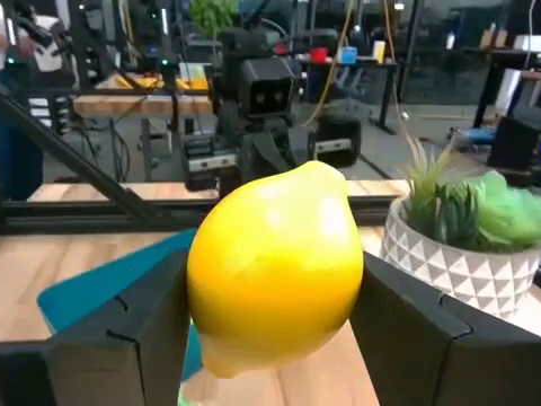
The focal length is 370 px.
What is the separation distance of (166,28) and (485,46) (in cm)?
316.8

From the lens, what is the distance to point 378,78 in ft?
14.398

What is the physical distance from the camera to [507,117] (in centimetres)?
309.6

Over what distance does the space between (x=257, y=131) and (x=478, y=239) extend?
21.1 centimetres

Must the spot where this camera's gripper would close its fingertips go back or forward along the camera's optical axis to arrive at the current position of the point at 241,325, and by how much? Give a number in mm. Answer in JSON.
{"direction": "back", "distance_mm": 26}

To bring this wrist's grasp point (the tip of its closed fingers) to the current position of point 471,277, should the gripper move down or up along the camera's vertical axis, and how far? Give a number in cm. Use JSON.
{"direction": "down", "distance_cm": 4.3}

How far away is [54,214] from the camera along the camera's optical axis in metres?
0.535

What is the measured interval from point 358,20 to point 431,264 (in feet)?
15.091

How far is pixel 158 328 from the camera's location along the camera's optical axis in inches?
2.66

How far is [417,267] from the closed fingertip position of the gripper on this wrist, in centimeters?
26.0

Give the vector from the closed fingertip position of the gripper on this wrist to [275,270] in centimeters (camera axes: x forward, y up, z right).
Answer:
(-2.9, 0.3, -0.1)

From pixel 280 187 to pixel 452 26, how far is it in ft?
16.948

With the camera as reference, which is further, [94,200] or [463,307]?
[94,200]

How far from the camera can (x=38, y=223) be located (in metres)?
0.500

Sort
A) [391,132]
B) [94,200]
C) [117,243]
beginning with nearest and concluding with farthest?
[117,243], [94,200], [391,132]

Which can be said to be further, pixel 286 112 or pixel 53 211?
pixel 53 211

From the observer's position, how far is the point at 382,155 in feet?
11.570

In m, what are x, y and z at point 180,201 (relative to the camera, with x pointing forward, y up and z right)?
(0.584, 0.003, -0.146)

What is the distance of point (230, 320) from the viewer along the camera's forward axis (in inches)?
3.29

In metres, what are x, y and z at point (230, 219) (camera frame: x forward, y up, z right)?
(0.086, -0.004, -0.010)

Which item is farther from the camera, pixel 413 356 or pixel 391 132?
pixel 391 132

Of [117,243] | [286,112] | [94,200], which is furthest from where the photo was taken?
[94,200]

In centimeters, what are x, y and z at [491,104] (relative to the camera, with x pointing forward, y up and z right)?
(392.8, 101.6, 226.8)

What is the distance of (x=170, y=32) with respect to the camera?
59.75 inches

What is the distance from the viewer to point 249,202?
0.086m

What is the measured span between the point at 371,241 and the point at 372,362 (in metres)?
0.476
